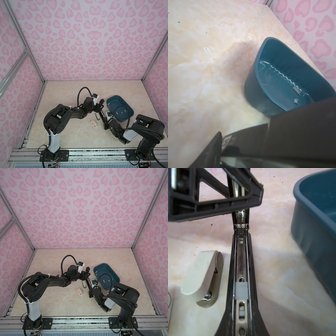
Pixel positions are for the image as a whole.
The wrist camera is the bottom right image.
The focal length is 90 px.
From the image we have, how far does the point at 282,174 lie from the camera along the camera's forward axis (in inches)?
13.15

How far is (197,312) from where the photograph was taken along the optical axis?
4.08 inches

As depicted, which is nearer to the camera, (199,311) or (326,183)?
(199,311)

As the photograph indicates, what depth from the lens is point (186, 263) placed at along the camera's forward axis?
5.74 inches

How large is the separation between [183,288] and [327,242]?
13.3 centimetres

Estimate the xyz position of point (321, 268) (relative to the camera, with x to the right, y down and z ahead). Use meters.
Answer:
(0.071, 0.016, 0.107)

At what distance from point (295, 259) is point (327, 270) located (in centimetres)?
4.3

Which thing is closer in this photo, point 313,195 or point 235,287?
point 235,287

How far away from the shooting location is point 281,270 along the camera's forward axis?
5.15 inches

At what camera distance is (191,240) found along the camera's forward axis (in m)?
0.177

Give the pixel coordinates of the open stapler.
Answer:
(241, 261)

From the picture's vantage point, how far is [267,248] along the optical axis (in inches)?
6.02

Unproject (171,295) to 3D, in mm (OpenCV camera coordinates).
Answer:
(-104, 53, 109)

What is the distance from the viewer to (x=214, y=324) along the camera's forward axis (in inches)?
3.81

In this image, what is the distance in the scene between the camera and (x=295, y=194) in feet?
0.371

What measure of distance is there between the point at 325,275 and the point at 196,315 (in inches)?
5.76

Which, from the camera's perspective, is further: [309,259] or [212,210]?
[309,259]

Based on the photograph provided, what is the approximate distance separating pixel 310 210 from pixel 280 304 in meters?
0.093
